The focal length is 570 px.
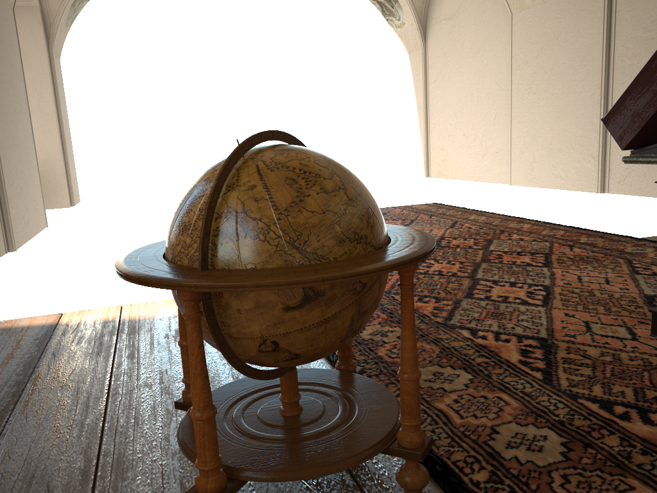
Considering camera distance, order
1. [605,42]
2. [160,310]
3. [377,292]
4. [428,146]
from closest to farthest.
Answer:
[377,292], [160,310], [605,42], [428,146]

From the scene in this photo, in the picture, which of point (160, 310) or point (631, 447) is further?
point (160, 310)

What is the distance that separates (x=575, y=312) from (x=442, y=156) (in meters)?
14.6

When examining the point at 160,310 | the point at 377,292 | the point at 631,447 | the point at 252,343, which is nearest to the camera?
the point at 252,343

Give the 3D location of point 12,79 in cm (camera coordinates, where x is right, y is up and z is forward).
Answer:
(-559, 296, 1013)

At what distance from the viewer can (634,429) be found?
2.57 metres

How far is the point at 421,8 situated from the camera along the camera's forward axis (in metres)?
18.1

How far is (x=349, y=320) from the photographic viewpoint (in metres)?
2.09

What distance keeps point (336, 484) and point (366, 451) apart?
0.30m

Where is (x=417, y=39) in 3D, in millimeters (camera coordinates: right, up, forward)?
(2893, 6759, 18734)

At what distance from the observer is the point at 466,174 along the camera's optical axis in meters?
17.1

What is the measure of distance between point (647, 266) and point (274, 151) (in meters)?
4.74

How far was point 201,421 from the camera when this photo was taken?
192 cm

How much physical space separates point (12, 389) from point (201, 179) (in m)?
2.29

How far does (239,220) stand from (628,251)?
554cm

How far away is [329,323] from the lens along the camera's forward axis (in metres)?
2.03

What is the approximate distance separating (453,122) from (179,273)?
655 inches

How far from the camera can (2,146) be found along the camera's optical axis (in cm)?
886

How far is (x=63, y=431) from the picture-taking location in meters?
2.91

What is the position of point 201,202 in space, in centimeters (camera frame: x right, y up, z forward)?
(-45, 16, 203)

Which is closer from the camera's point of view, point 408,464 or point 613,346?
point 408,464

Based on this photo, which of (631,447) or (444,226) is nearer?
(631,447)

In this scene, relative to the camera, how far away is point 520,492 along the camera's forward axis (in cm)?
216
